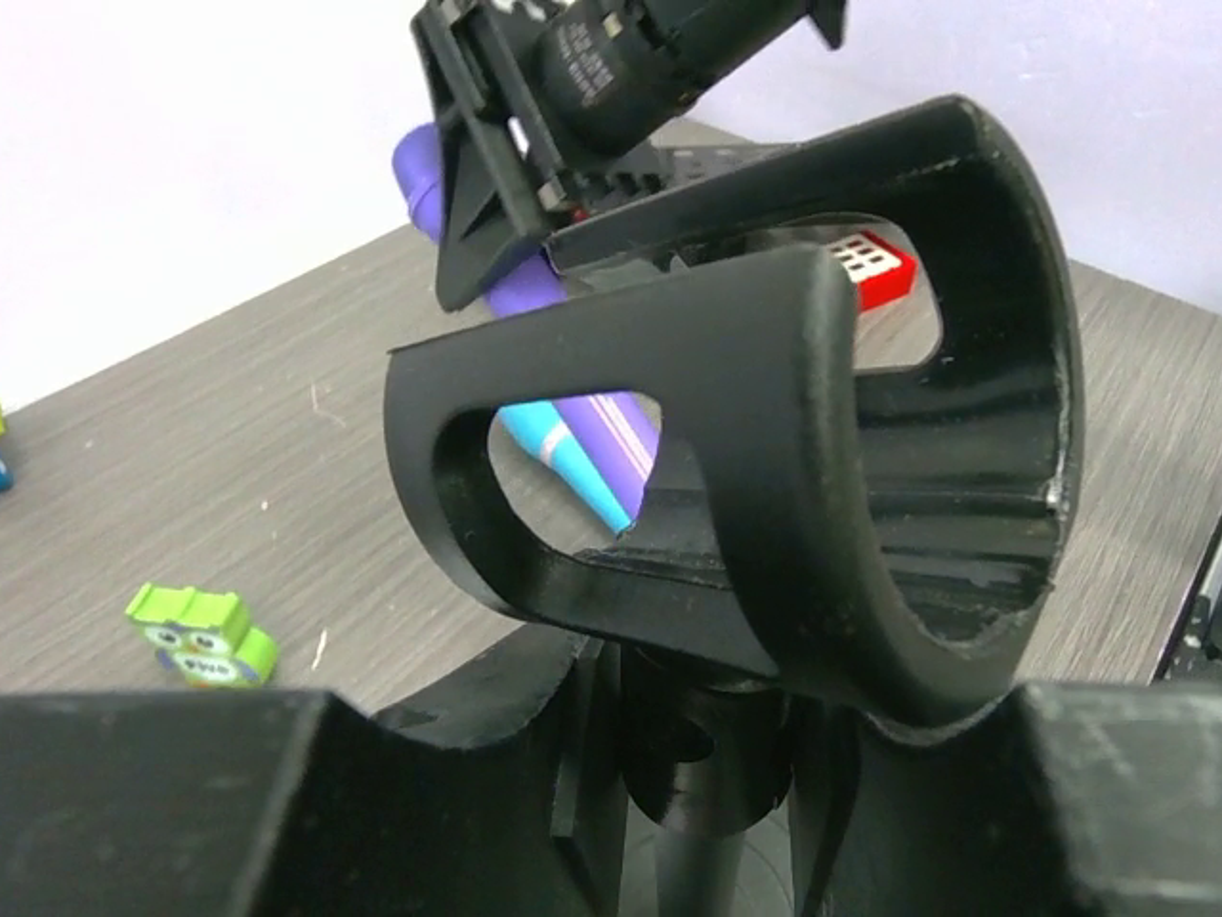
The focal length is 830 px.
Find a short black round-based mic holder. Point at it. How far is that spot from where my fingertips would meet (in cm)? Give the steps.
Where the fingertips would meet: at (705, 562), depth ~ 14.9 cm
Short black round-based mic holder: at (841, 549), depth ~ 5.8 cm
Ahead = object depth - fingertip depth = 5.8 - 14.9 = -9.1 cm
Right of the fingertips ~ 1.1 cm
Down from the fingertips ~ -1.2 cm
Total distance = sqrt(ahead**2 + right**2 + down**2) = sqrt((-9.1)**2 + 1.1**2 + (-1.2)**2) = 9.2 cm
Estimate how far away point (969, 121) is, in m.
0.07
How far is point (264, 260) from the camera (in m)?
0.69
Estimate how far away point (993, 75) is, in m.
0.74
